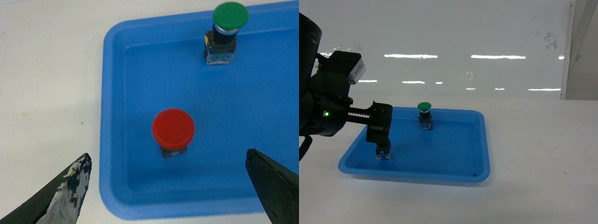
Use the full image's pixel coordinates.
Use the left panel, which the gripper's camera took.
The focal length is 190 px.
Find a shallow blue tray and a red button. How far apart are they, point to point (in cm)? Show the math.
Shallow blue tray: pixel (112, 93), depth ≈ 23.8 cm
Red button: pixel (173, 128), depth ≈ 16.8 cm
Difference in the image plane ≈ 7.9 cm
Depth difference = 23.8 - 16.8 = 7.0 cm
Total distance = sqrt(difference in the image plane^2 + depth difference^2) = sqrt(7.9^2 + 7.0^2) = 10.6 cm
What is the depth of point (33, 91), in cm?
28.4
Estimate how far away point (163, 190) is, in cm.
21.8
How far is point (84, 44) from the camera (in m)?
0.305
